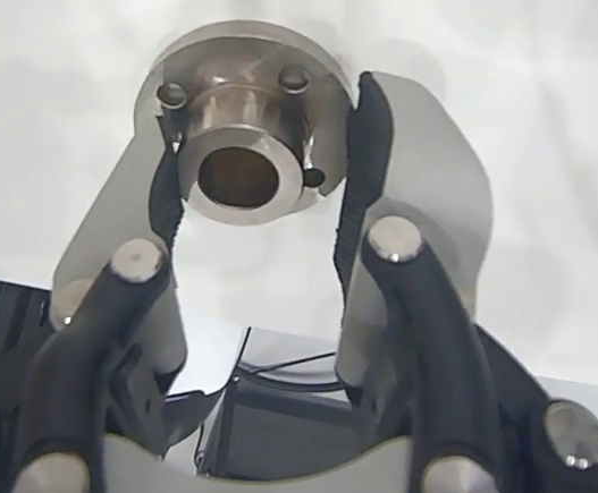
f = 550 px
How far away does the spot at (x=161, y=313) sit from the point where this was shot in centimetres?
~9.1 centimeters

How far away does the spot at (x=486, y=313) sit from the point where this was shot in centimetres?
~18.8 centimeters

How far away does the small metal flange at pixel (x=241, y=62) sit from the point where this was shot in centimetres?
~11.5 centimeters

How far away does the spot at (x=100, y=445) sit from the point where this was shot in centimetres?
~7.1 centimeters

